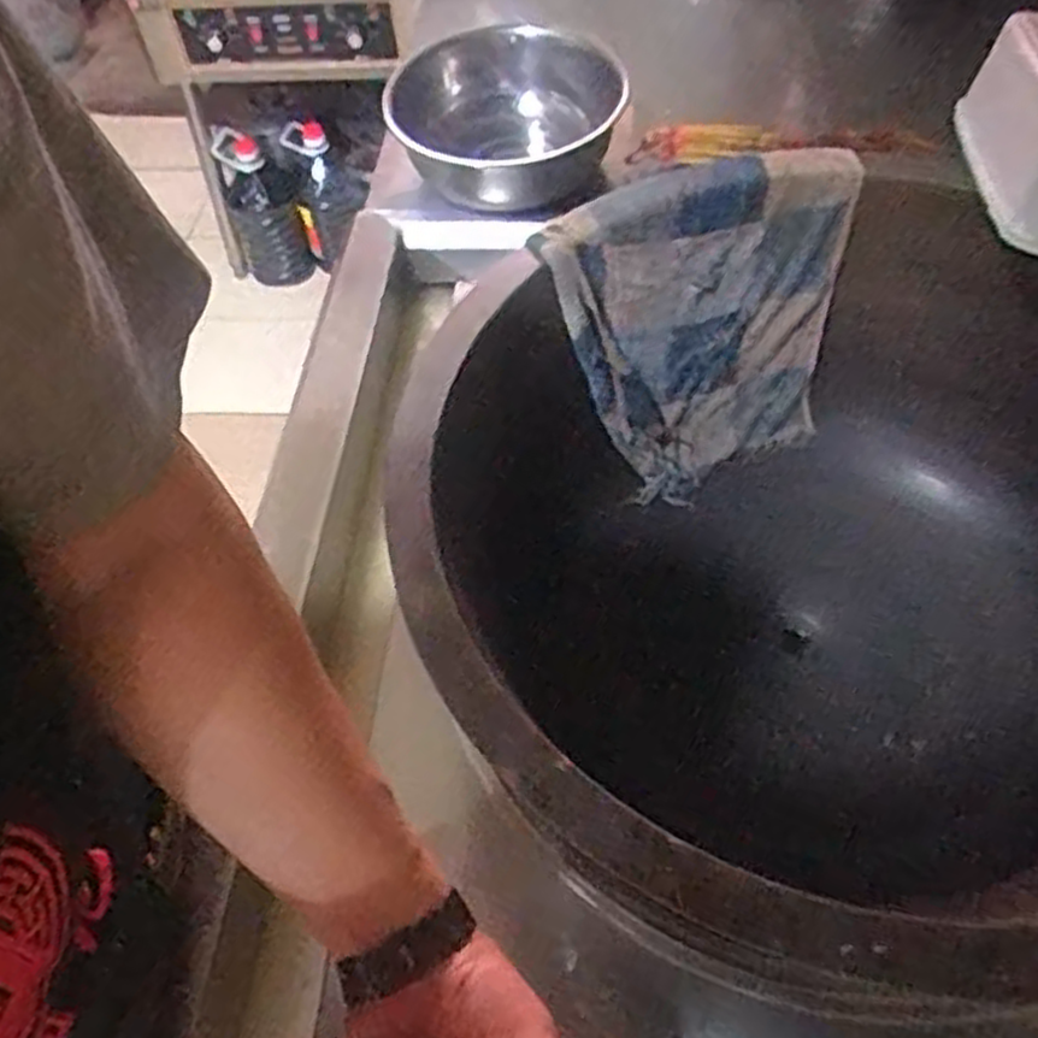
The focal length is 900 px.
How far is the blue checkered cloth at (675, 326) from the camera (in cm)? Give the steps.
Opposite edges: (684, 165), (684, 505)
Physical size ≈ 31.9 cm
Size in pixels = 505 - 165 = 340 px
Distance = focal length × physical size / size in pixels = 900 × 31.9 / 340 = 84.4 cm
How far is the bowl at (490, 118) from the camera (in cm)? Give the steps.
Opposite edges: (382, 99), (630, 99)
Physical size ≈ 27.0 cm
Size in pixels = 630 - 382 = 248 px
Distance = focal length × physical size / size in pixels = 900 × 27.0 / 248 = 98.0 cm
